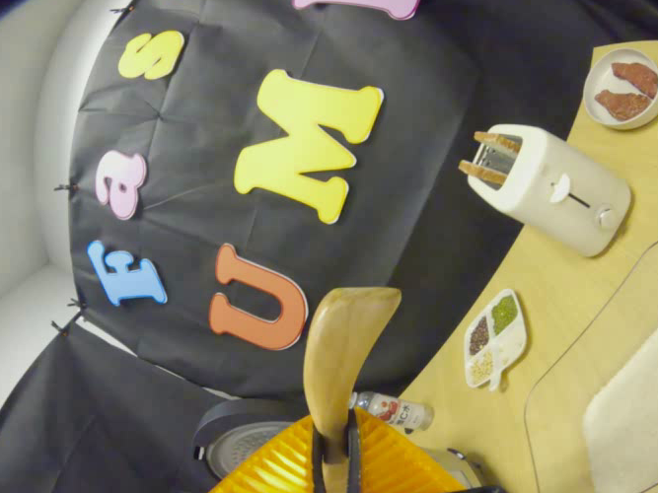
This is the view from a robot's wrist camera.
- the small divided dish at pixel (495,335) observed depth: 50.5 cm
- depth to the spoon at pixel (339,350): 10.9 cm
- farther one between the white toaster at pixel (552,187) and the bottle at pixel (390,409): the bottle
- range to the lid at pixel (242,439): 31.2 cm
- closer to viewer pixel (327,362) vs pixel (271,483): pixel (271,483)
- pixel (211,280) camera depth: 86.1 cm
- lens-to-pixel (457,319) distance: 71.3 cm
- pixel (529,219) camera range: 33.5 cm
